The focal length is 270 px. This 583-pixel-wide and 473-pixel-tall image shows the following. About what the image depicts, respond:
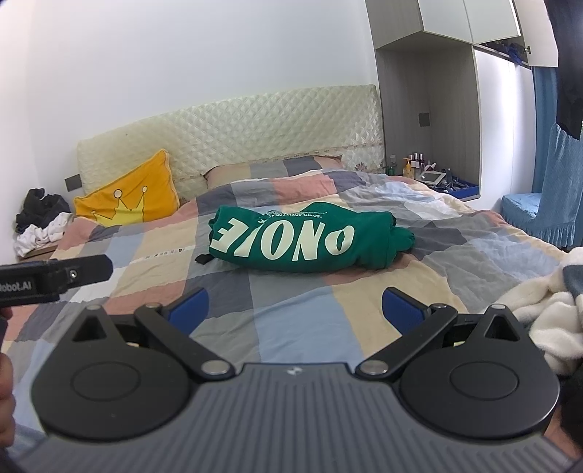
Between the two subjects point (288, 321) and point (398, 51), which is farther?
point (398, 51)

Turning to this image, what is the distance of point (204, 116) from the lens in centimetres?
125.3

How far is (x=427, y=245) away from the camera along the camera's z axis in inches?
24.16

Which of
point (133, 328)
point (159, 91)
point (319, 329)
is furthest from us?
point (159, 91)

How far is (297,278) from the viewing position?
59.0cm

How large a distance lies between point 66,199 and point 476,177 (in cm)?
249.6

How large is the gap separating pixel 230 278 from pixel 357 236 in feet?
1.023

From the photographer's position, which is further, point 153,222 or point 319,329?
point 153,222

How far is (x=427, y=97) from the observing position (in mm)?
1443

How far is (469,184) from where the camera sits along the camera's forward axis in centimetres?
127.4

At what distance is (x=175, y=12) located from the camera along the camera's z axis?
1.048 meters

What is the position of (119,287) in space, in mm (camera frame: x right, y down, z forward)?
(-496, 175, 615)

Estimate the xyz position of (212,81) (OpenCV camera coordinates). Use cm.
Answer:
(-45.9, -77.0, 124.1)

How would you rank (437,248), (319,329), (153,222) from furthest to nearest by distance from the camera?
(153,222), (437,248), (319,329)

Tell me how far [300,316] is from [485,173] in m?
1.348

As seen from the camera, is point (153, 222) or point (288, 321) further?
point (153, 222)

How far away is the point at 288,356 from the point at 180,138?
48.60 inches

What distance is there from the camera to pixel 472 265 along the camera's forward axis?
1.599 feet

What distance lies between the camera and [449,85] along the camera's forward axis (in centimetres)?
122.5

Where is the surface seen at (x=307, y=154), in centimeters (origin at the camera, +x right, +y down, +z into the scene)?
(4.9, -37.5, 140.0)

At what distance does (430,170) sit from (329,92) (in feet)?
2.607

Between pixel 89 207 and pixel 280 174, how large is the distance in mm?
1022

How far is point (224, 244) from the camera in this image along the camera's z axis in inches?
24.46
